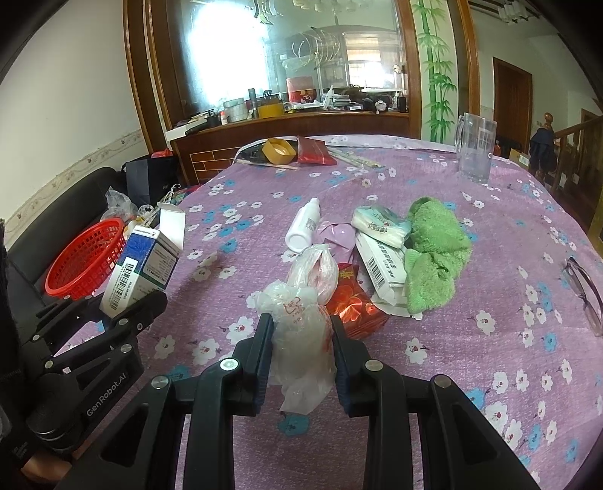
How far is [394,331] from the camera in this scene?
6.54 inches

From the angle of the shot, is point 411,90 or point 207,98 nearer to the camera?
point 411,90

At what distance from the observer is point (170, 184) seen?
3.694 ft

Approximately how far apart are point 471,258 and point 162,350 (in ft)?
1.111

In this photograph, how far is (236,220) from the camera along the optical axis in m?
0.328

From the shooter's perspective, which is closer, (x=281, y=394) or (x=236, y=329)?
(x=281, y=394)

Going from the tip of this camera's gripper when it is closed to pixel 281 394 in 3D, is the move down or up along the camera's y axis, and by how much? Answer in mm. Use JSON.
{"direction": "down", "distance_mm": 57}

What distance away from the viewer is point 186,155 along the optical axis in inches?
43.00

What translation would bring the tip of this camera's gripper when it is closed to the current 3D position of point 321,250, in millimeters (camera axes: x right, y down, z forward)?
(14, -43, 15)

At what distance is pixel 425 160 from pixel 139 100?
1561mm

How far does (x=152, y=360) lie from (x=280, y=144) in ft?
1.663

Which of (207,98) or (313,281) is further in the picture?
(207,98)

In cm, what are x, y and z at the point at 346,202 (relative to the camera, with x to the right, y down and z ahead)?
(7.3, -8.5, 33.1)

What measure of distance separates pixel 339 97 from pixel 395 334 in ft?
2.942

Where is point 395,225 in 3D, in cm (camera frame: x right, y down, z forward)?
(9.1, -3.2, 19.9)

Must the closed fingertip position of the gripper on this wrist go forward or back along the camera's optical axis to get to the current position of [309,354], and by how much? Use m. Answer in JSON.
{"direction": "back", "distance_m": 0.028}

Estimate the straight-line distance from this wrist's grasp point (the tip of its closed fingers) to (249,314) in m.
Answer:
0.083

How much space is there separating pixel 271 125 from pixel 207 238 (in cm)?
72.3

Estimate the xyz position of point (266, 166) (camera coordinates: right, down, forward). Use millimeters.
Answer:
(-74, -221, 510)

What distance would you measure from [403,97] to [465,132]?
44.7cm

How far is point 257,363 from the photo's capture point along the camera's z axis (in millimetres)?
79

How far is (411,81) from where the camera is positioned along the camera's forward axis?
0.579m

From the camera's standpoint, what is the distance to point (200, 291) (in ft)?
0.750

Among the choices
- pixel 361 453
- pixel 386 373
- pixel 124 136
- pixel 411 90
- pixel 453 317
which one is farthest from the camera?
pixel 124 136

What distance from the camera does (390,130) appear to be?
708 mm

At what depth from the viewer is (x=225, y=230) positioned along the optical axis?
311 millimetres

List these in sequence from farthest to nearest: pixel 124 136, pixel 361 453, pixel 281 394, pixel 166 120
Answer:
pixel 124 136
pixel 166 120
pixel 281 394
pixel 361 453
